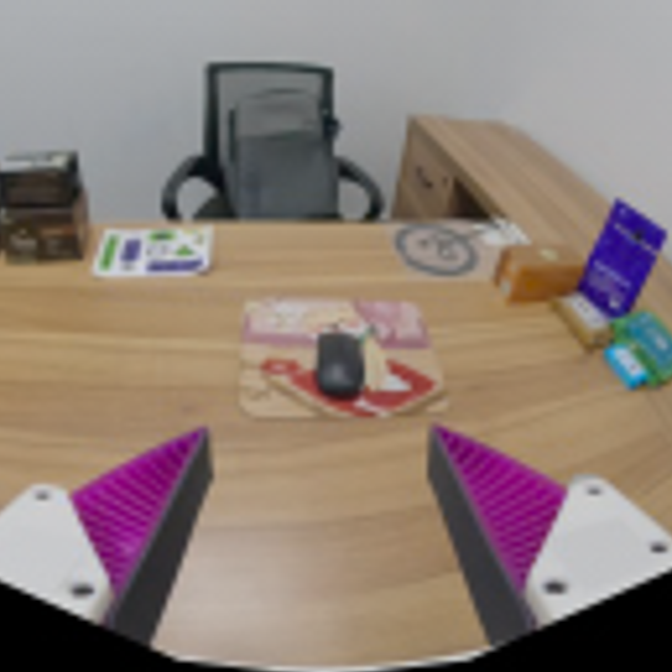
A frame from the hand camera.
<question>Can you tell how much farther the camera is from point <382, 419> than from point <388, 549>? Tell me briefly.</question>
<answer>by 11.9 cm</answer>
<question>Out of point <28, 278> and point <434, 96>, which one is the farther away? Tell me briefly.</question>
<answer>Point <434, 96> is further away.</answer>
<question>When you look at this photo, can you tell me which of the two, point <507, 570> or point <539, 268>, is positioned farther away from the camera that took it? Tell me briefly.</question>
<answer>Point <539, 268> is further away.</answer>
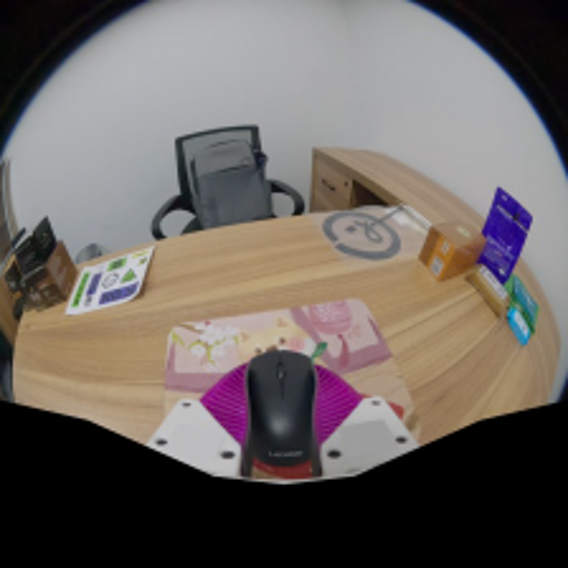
<question>Can you tell how much farther the camera is from point <110, 346> than from point <412, 414>? Tell me briefly.</question>
<answer>by 5.0 cm</answer>
<question>Out of point <211, 135> and point <216, 310>, which one is the farther away? Tell me briefly.</question>
<answer>Point <211, 135> is further away.</answer>
<question>When you look at this photo, can you tell me which of the two, point <351, 264> or point <201, 330>, is positioned farther away from the camera that took it? Tell me briefly.</question>
<answer>Point <351, 264> is further away.</answer>
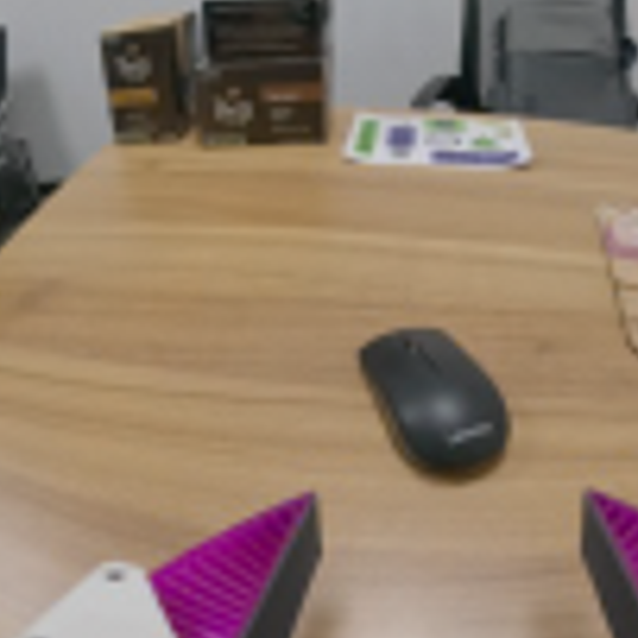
<question>Can you tell how much farther the camera is from point <249, 306> than from point <521, 426>? Tell me briefly.</question>
<answer>by 10.0 cm</answer>
<question>Out of point <60, 388> and point <483, 3>, which one is the farther away? Tell me briefly.</question>
<answer>Point <483, 3> is further away.</answer>
<question>When you look at this photo, can you tell me which of the two, point <356, 97> or point <369, 439>, is positioned farther away from the camera that took it? Tell me briefly.</question>
<answer>Point <356, 97> is further away.</answer>
